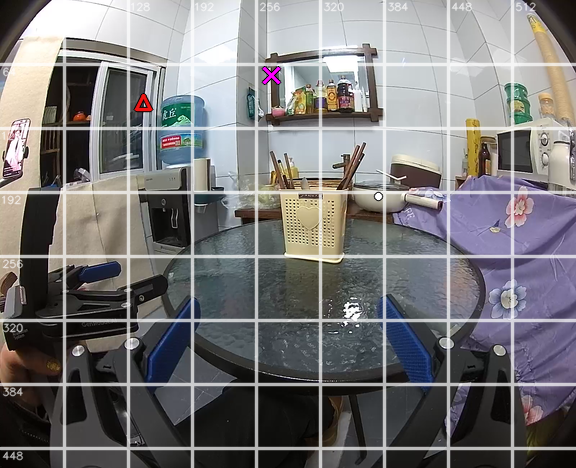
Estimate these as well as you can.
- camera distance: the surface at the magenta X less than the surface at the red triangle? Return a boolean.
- false
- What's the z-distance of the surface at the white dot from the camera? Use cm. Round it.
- 91 cm.
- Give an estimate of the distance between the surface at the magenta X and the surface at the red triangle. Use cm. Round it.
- I get 90 cm.
